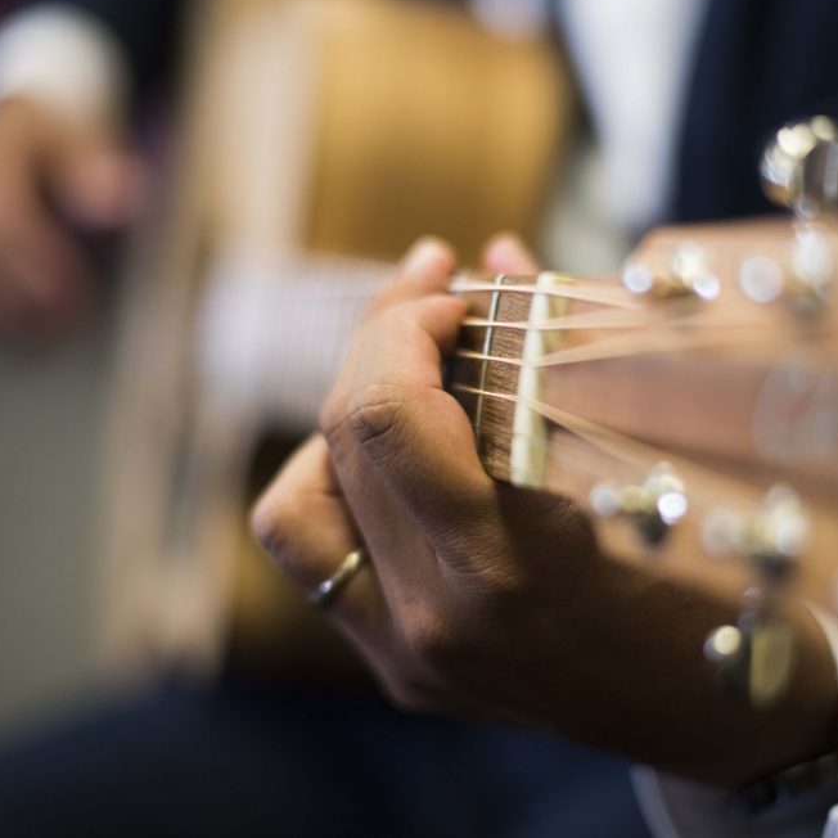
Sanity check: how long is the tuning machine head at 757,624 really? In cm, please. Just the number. 4.3
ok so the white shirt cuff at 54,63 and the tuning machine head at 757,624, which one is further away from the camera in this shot white shirt cuff
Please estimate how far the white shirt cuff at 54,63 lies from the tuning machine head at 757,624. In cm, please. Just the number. 73.2
